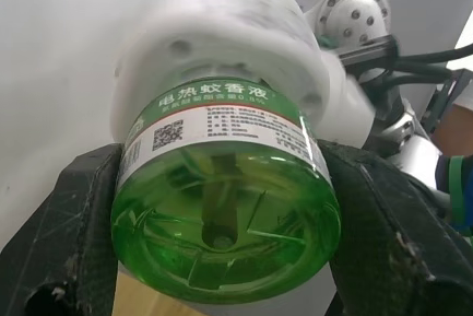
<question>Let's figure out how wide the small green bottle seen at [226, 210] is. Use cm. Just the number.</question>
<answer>3.7</answer>
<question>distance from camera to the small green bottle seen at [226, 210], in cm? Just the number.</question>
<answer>7.6</answer>
